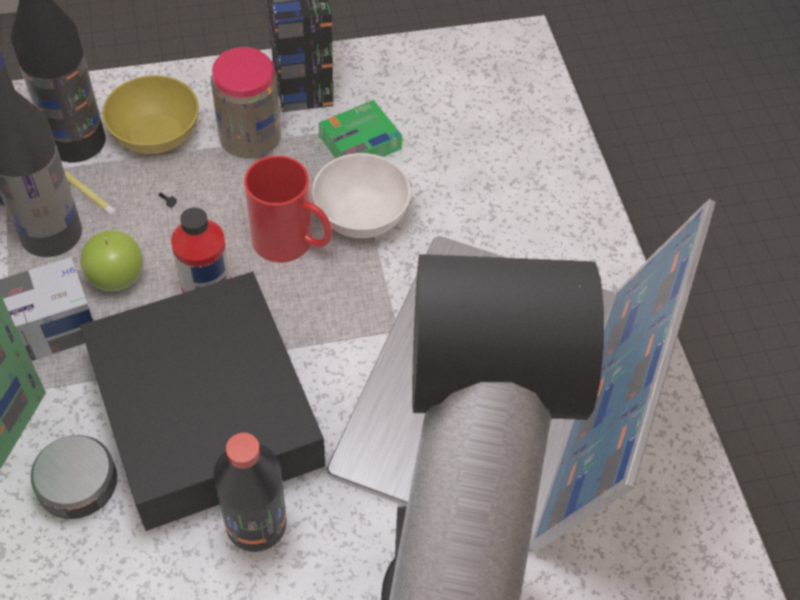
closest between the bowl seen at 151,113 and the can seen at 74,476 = can
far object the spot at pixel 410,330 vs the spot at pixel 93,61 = spot at pixel 93,61
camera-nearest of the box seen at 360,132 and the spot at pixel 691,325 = box seen at 360,132
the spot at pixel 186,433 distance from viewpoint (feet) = 3.8
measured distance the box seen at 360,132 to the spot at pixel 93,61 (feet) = 3.8
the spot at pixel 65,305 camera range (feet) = 4.0
